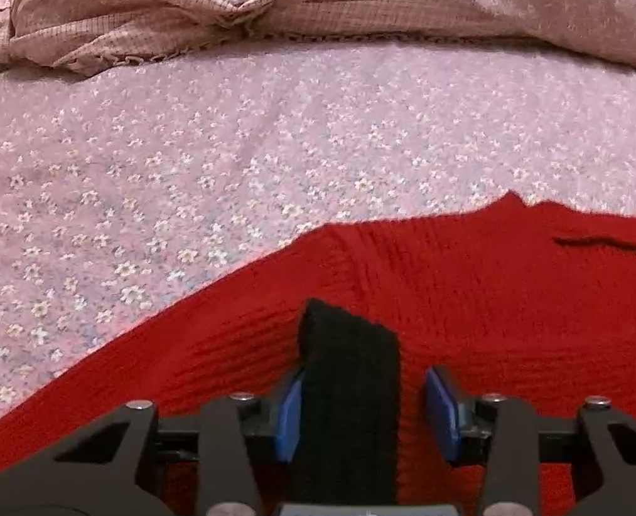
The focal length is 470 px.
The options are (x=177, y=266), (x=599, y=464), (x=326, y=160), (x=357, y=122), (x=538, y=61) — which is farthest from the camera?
(x=538, y=61)

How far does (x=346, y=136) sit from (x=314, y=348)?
0.218 meters

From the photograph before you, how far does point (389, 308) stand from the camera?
18.5cm

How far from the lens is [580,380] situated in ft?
0.467

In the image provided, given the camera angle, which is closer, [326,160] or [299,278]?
[299,278]

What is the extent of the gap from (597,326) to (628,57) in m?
0.507

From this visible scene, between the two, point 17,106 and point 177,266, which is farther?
point 17,106

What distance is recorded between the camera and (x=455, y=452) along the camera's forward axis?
96 millimetres

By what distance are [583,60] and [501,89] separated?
0.210 m

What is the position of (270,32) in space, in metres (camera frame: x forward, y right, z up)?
(0.480, -0.058, 0.251)

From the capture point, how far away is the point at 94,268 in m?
0.223

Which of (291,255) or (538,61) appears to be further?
(538,61)

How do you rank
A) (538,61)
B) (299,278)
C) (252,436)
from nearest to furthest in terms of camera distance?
(252,436)
(299,278)
(538,61)

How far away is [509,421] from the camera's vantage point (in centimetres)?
8.8

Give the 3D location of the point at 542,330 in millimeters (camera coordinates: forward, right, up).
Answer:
(180, 94, -31)

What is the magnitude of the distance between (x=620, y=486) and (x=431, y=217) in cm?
19.3

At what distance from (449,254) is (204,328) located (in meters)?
0.117

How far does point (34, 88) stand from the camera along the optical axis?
425 mm

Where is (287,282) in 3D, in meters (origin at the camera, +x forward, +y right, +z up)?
(0.194, -0.013, -0.010)

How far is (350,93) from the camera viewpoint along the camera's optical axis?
0.382 meters

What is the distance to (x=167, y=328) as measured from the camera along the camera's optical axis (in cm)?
17.8

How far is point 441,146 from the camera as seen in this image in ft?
1.054

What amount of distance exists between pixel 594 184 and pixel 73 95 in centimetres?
46.3
